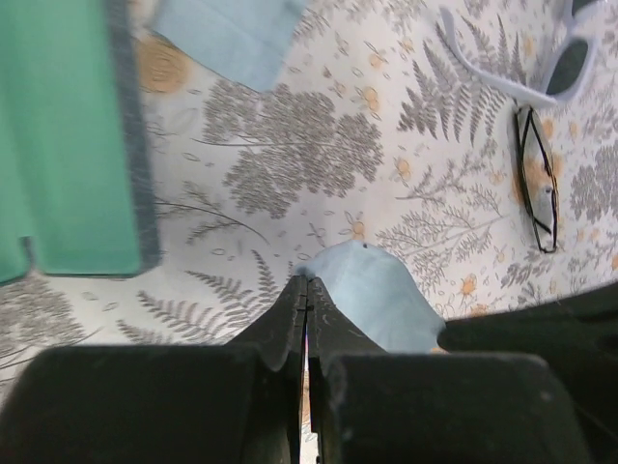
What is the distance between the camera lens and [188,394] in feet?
0.103

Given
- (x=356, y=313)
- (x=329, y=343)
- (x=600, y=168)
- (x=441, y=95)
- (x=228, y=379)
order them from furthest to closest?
1. (x=600, y=168)
2. (x=441, y=95)
3. (x=356, y=313)
4. (x=329, y=343)
5. (x=228, y=379)

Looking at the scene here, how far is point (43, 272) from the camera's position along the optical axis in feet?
0.618

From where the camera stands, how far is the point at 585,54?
1.040 ft

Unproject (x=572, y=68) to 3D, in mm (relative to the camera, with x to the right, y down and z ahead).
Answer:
(229, -146, 325)

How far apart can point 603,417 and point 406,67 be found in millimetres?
242

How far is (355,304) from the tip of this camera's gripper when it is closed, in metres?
0.042

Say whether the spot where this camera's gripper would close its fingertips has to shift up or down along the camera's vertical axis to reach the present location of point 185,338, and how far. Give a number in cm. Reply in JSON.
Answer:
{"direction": "down", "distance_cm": 4.5}

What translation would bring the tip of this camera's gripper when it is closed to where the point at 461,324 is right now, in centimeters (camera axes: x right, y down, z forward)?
(7.5, 2.4, 3.2)

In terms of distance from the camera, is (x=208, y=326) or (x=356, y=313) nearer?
(x=356, y=313)

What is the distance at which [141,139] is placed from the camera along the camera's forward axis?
6.42 inches

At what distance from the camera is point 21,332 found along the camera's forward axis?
0.194m

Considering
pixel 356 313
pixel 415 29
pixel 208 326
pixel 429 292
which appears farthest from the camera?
pixel 429 292

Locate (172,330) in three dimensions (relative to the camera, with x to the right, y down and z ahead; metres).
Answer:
(-0.084, 0.058, 0.229)

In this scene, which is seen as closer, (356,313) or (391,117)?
(356,313)

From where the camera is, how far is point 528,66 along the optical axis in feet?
1.124

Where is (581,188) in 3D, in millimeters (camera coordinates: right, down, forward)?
(297, -51, 408)

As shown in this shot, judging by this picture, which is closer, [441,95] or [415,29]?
[415,29]

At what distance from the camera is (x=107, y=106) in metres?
0.155

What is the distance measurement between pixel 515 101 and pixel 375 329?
277 millimetres

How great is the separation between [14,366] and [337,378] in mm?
229

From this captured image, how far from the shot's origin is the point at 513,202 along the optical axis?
1.174 feet

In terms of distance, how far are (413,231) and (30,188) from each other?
253mm

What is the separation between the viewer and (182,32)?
209 millimetres

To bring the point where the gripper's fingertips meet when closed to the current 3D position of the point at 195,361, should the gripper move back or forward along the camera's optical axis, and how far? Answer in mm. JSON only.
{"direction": "back", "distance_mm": 116}

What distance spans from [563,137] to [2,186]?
0.459m

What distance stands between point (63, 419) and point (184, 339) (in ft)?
0.711
